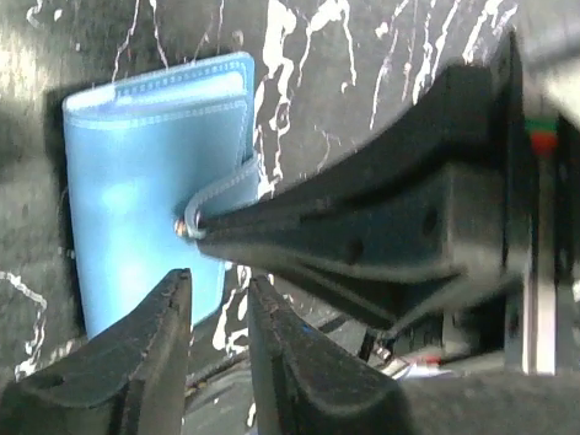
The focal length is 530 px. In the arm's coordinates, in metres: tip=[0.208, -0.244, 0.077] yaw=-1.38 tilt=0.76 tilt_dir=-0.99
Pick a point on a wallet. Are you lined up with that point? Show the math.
Wallet: at (164, 167)
Going straight down, the gripper lands at: (116, 204)
Offset right in the picture ≈ 0.021 m
Offset up in the picture ≈ 0.006 m
Picture right, in the arm's axes = (cos(yaw), sin(yaw)) = (cos(-1.38), sin(-1.38)) = (0.190, -0.982)
Picture up, in the arm's axes = (-sin(yaw), cos(yaw)) = (0.982, 0.190)
Move = offset right × picture right + offset up × picture up = 0.021 × (0.190, -0.982) + 0.006 × (0.982, 0.190) = (0.010, -0.019) m
Goal = tip + move = (0.208, -0.244) + (0.010, -0.019) = (0.218, -0.263) m
Distance to move = √(0.010² + (-0.019)²) = 0.021 m
Lined up (within 0.02 m)? 0.021 ≥ 0.02, so no
